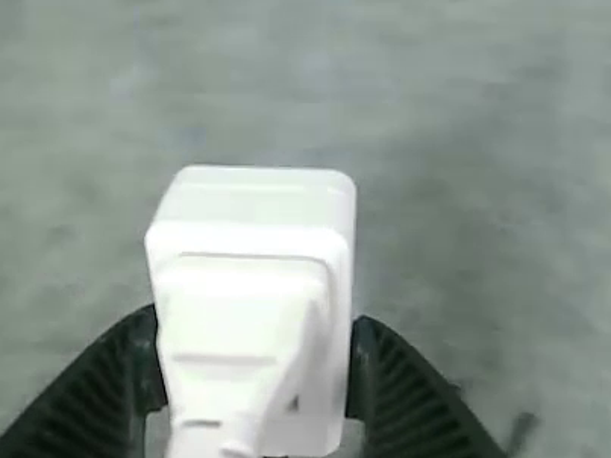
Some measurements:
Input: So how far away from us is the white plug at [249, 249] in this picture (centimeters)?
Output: around 11.5 centimeters
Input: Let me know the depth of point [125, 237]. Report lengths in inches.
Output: around 9.7 inches
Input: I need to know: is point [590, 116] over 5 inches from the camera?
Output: yes
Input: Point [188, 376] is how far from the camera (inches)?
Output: around 4.0 inches
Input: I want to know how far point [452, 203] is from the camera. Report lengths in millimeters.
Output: around 284 millimeters
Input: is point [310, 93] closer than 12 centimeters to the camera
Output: no
